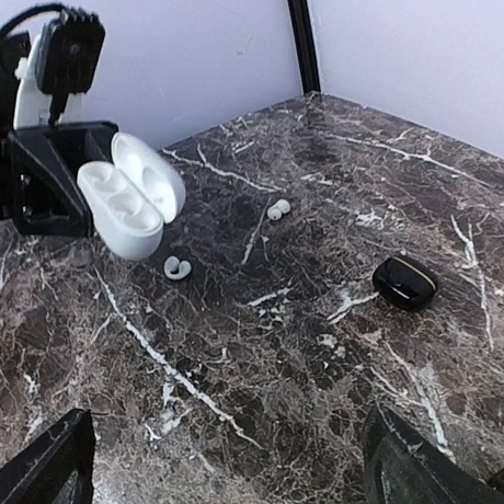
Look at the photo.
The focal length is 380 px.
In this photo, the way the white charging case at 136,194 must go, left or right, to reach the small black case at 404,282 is right.
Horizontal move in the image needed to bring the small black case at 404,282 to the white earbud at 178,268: left.
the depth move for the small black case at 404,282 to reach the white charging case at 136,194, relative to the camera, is closer
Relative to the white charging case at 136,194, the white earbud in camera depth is farther.
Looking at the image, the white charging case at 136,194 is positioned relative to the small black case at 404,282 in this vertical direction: up.
